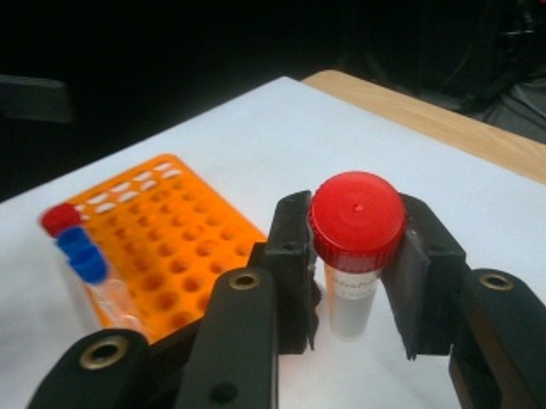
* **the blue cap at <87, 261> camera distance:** 0.196 m
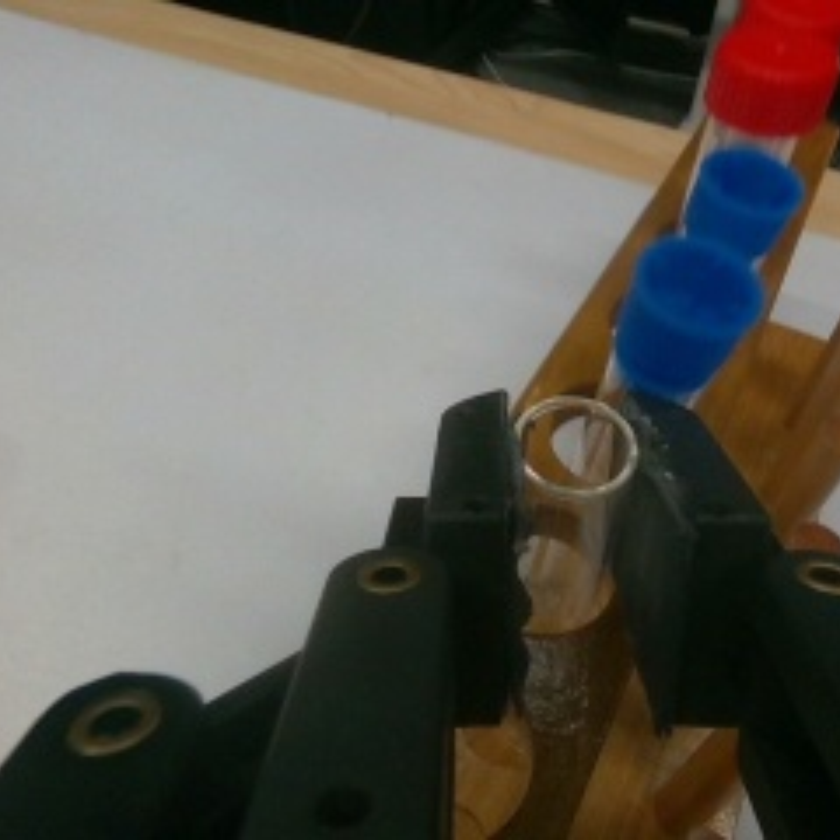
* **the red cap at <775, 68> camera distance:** 0.125 m
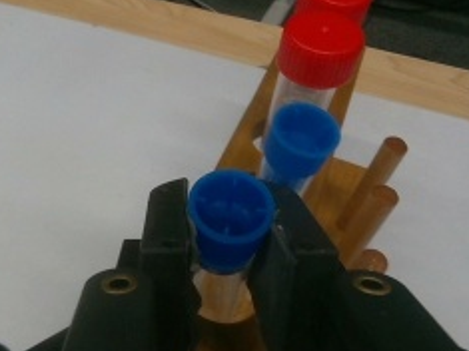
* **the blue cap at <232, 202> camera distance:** 0.088 m
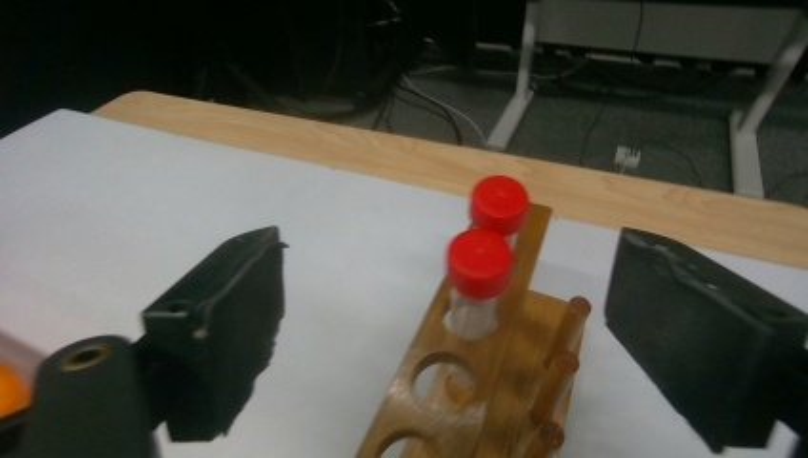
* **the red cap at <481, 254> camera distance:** 0.129 m
